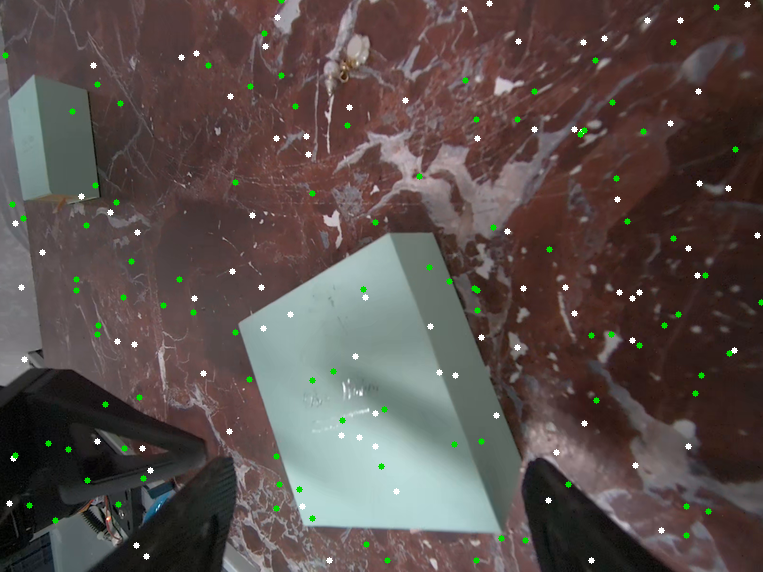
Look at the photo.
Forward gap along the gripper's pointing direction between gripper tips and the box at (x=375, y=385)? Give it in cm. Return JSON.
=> {"result_cm": 2.5}
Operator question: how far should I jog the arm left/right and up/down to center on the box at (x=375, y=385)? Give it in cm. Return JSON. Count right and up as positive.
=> {"right_cm": -0.1, "up_cm": 0.8}
